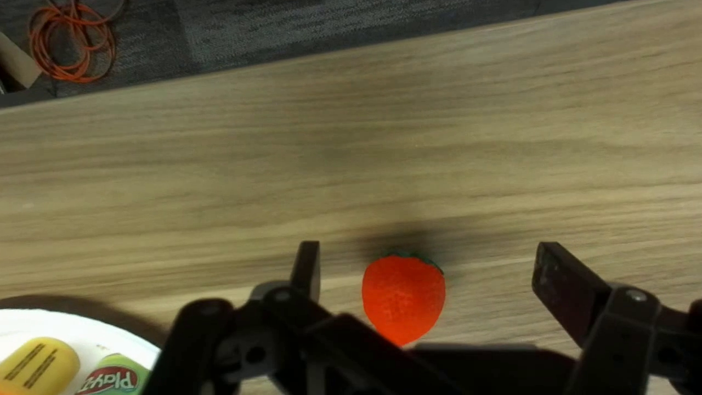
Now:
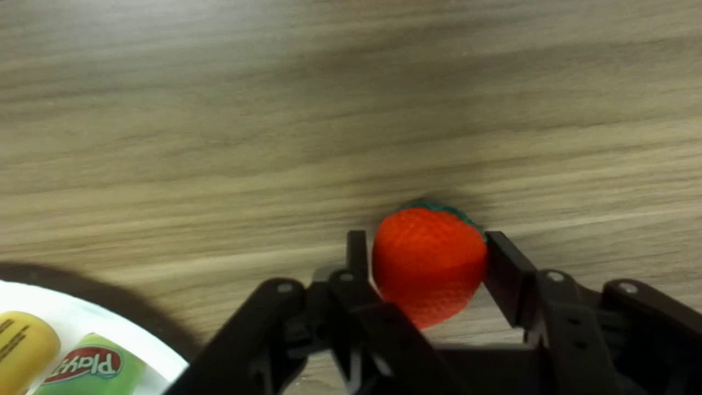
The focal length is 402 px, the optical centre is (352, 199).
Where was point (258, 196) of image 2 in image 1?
[262, 242]
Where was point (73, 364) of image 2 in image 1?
[99, 380]
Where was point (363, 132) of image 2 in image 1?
[345, 196]
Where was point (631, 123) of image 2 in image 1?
[534, 194]
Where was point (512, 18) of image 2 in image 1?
[450, 124]
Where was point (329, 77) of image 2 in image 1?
[321, 157]
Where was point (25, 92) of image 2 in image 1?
[82, 162]
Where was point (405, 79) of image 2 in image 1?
[376, 160]
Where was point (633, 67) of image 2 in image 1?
[533, 157]
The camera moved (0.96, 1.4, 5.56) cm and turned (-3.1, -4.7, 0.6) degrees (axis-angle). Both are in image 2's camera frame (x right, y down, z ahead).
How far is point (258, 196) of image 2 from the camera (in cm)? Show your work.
In image 1: (262, 242)
Lens distortion: small
Corrected for the turn = (262, 242) rotated by (3.1, 4.7, -0.6) degrees = (297, 220)
Shift in x = 297 − 258 = 39 px
Pixels from centre = 297 − 352 = -55 px
Depth = (focal length × move right − pixels from centre × move ahead) / shift = (402 × 0.96 − (-55) × 5.56) / 39 = (385.92 − (-305.8)) / 39 = 691.72 / 39 = 17.7 cm
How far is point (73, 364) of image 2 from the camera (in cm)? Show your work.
In image 1: (99, 380)
Lens distortion: small
Corrected for the turn = (99, 380) rotated by (3.1, 4.7, -0.6) degrees = (149, 349)
Shift in x = 149 − 73 = 76 px
Pixels from centre = 149 − 352 = -203 px
Depth = (focal length × move right − pixels from centre × move ahead) / shift = (402 × 0.96 − (-203) × 5.56) / 76 = (385.92 − (-1128.68)) / 76 = 1514.6 / 76 = 19.9 cm
